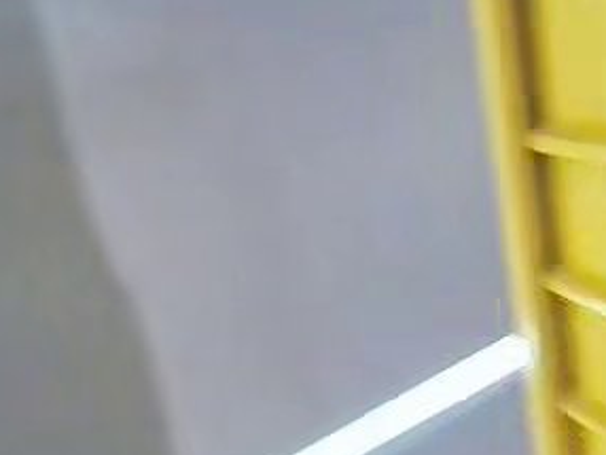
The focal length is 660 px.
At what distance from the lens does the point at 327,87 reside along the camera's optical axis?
2.488 ft

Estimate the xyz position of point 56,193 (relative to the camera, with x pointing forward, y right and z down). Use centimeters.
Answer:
(68.0, -23.8, -3.4)

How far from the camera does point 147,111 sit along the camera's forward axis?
2.281 ft

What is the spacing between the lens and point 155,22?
2.243ft

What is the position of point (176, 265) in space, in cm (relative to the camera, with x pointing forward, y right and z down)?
(73.5, -13.2, 4.0)

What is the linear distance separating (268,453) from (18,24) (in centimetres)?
53.3

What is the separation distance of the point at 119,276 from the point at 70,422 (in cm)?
15.2

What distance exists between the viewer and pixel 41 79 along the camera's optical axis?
65.8 cm

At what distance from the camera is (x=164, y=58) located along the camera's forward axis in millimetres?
692

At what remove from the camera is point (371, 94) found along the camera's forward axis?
2.556 ft

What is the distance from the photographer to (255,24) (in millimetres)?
718

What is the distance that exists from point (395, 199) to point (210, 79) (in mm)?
265

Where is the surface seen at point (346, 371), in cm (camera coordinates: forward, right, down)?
(82.0, 5.5, 17.5)

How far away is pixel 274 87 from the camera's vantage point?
2.413 ft

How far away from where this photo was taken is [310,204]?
0.773 metres

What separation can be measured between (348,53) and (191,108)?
193 millimetres

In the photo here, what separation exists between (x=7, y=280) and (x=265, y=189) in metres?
0.265

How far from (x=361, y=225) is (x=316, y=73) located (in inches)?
7.47
